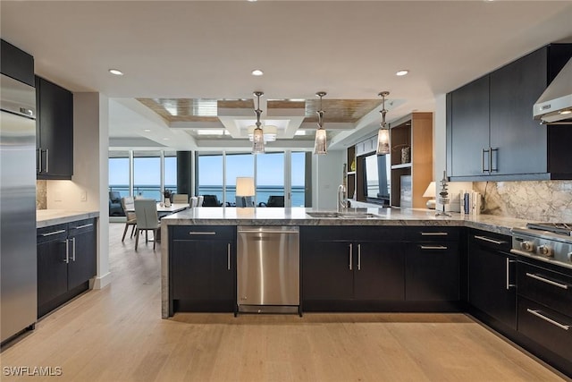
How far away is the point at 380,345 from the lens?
2.58 m

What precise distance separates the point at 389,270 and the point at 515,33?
215cm

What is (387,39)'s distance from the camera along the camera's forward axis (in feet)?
8.21

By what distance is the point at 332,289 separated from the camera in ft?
10.4

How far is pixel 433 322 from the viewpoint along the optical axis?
3.04 m

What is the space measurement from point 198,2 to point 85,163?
2804 mm

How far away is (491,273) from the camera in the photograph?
9.16ft

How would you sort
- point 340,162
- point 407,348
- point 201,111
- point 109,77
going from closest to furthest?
1. point 407,348
2. point 109,77
3. point 201,111
4. point 340,162

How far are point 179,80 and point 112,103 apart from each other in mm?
1936

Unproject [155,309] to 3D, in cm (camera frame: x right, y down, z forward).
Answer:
(-130, 118, 329)

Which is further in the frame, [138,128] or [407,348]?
[138,128]

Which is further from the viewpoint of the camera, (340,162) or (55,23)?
(340,162)

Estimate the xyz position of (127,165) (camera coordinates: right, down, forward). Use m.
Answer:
(-5.10, -0.83, 10.67)

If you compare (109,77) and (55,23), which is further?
(109,77)

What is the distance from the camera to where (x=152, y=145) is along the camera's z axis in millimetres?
9688

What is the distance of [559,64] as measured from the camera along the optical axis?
2.55 meters

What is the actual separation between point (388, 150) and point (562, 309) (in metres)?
1.98

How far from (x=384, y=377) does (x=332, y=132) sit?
6981mm

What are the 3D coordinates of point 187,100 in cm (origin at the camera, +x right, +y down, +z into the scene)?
(-149, -136, 502)

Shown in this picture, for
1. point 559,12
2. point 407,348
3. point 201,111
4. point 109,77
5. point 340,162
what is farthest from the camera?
point 340,162

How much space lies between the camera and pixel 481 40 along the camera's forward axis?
252 cm

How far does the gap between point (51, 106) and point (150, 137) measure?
427 centimetres

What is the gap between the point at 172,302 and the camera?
3.14 metres
